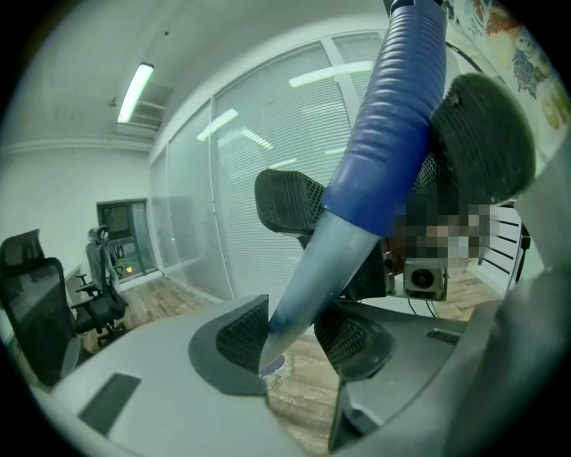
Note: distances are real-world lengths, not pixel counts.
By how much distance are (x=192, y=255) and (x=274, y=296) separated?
1.270m

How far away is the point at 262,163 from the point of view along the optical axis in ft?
2.945

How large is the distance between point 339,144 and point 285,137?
0.356m

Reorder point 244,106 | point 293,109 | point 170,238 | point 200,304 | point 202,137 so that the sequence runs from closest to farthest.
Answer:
point 293,109, point 244,106, point 202,137, point 200,304, point 170,238

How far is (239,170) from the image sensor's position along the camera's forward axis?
38.94 inches

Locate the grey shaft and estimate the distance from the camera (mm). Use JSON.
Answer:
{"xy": [311, 285], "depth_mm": 76}

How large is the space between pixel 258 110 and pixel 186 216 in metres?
1.426

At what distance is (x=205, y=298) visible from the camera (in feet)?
5.261

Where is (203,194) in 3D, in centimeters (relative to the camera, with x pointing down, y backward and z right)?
(-36.1, -122.2, -88.0)

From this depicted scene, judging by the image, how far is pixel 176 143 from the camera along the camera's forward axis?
139.5 centimetres

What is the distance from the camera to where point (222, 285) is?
1349 mm

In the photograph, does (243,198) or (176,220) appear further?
(176,220)

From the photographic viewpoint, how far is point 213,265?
1.346 meters

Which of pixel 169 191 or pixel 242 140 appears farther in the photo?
pixel 169 191

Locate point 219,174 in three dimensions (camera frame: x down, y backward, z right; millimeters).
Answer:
(-494, -1086, -630)

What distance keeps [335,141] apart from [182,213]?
1884mm

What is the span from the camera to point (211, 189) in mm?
1160

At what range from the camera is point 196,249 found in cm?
145.4
